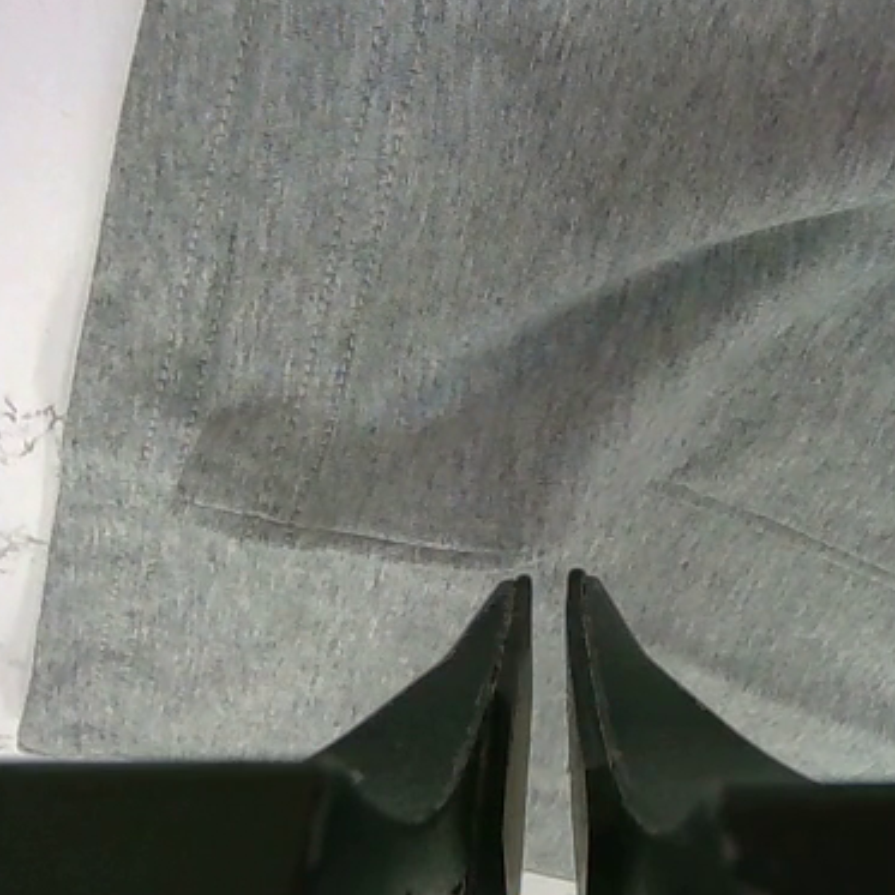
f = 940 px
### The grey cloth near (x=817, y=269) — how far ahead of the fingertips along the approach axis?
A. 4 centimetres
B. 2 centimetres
A

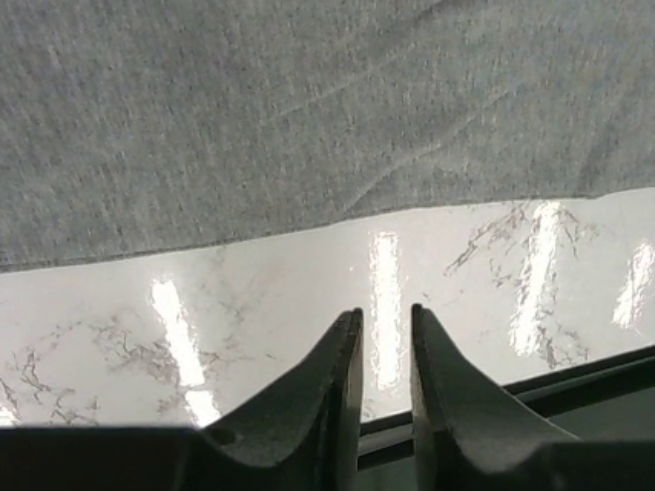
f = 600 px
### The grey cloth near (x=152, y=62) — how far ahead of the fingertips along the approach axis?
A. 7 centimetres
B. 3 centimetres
A

